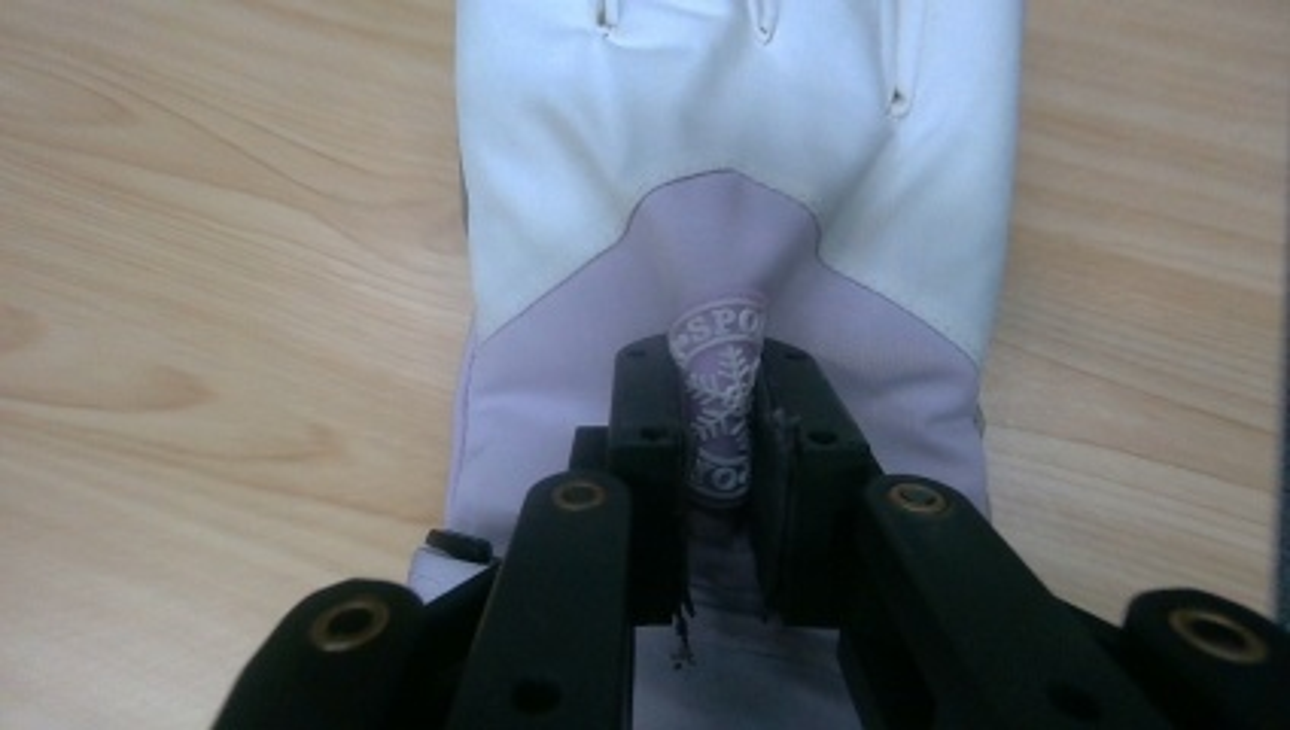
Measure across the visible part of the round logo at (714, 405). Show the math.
Real span ≈ 2.8 cm
Endpoints: (714, 305), (714, 506)
Span in the image = 506 - 305 = 201 px
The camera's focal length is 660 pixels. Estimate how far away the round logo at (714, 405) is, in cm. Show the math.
Distance from the camera = focal length * real span / span in the image = 660 * 2.8 / 201 = 9.2 cm
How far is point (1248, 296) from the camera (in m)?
0.151
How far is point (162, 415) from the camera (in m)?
0.151
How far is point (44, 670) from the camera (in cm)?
13.2
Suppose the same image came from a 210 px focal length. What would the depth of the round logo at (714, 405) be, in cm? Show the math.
Distance from the camera = focal length * real span / span in the image = 210 * 2.8 / 201 = 2.9 cm
